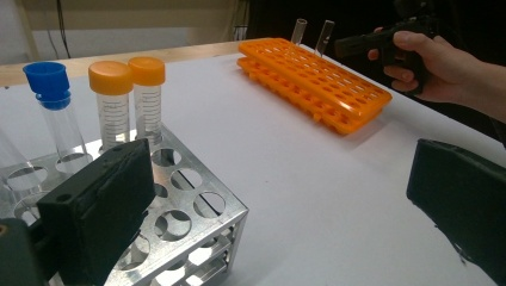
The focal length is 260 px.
End to end, the blue cap seen at (47, 74) spans about 0.9 inches.
The direct distance between the orange-capped tube seen at (146, 67) and the blue cap seen at (47, 74) works out to 1.8 inches.
